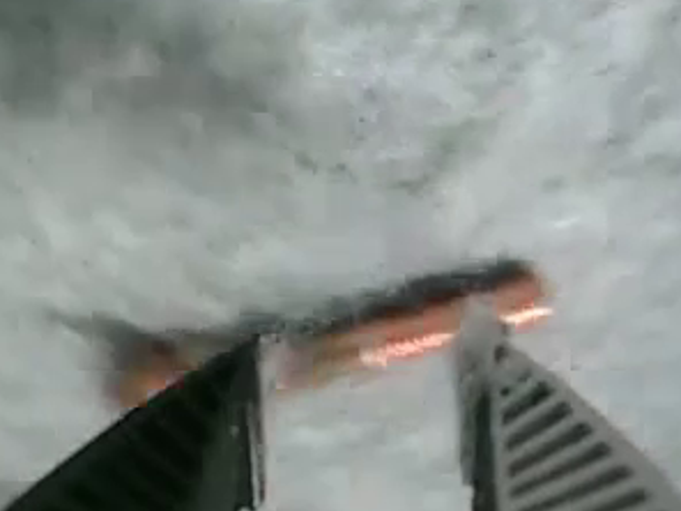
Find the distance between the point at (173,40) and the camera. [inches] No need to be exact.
Approximately 5 inches.
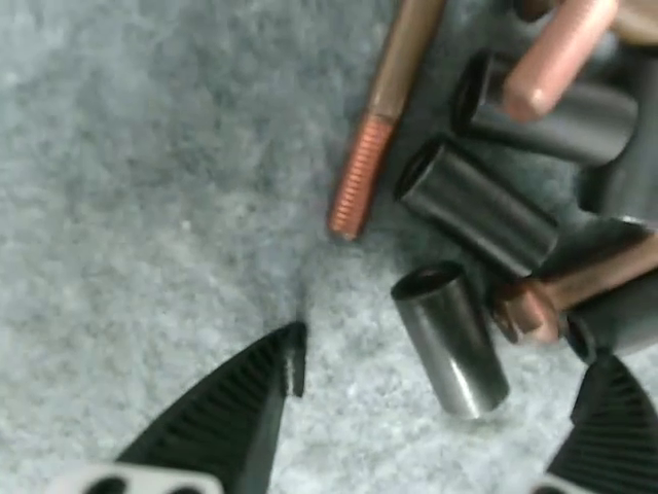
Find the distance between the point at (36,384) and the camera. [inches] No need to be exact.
Approximately 4 inches.
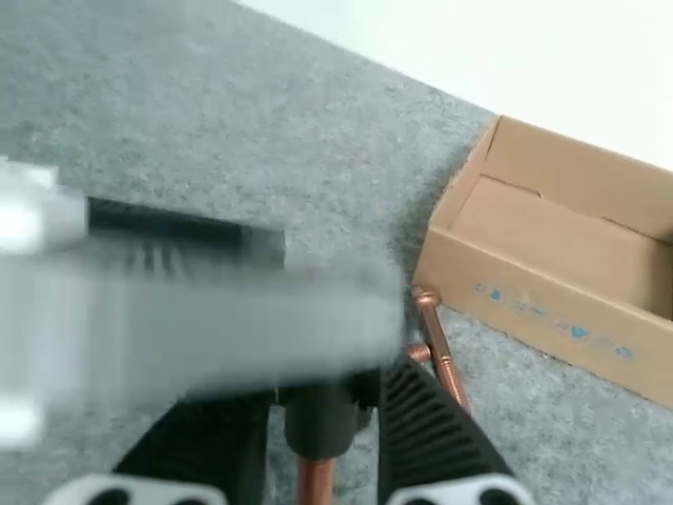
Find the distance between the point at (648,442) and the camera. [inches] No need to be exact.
Approximately 9 inches.
